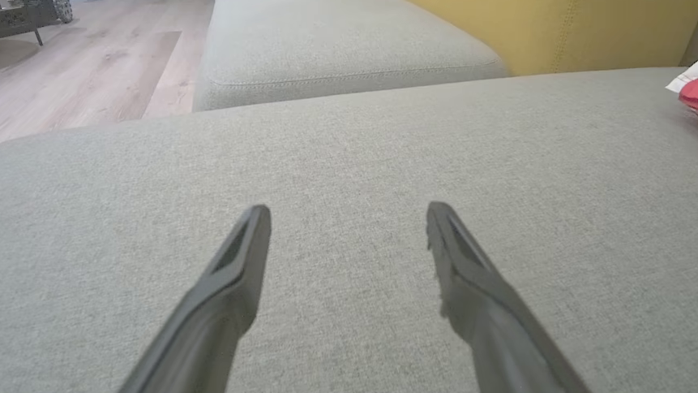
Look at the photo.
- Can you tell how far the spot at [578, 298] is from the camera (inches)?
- Approx. 9 inches.
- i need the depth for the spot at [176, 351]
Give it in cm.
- Approx. 6 centimeters.
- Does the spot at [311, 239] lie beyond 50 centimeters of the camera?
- No.
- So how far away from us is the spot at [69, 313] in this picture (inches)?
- Approx. 8 inches.
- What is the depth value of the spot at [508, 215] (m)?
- Approx. 0.27 meters.
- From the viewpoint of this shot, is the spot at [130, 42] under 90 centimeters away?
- No.
